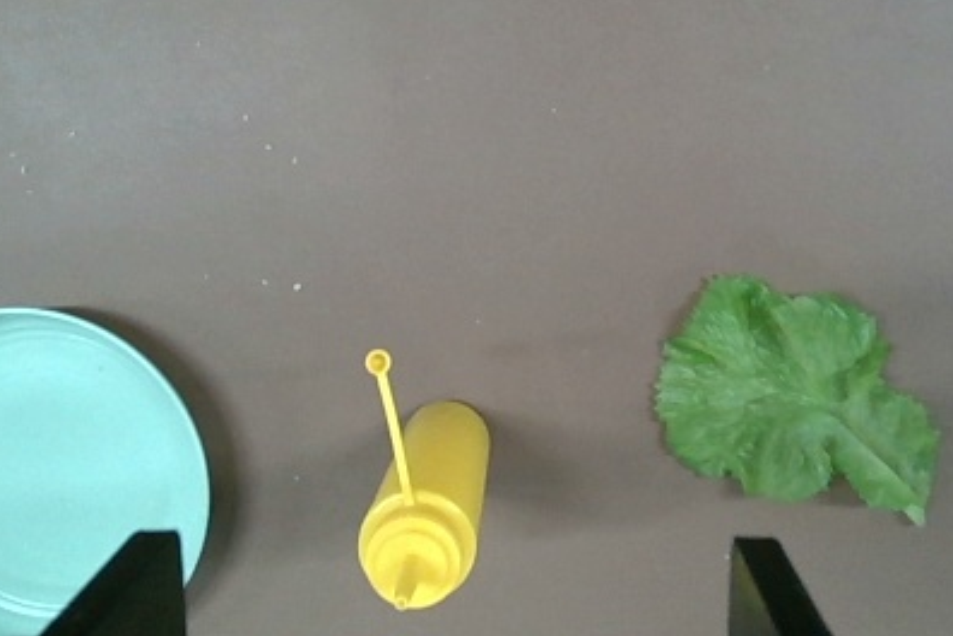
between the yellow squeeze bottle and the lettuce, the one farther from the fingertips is the lettuce.
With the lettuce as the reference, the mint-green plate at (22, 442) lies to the left in the picture.
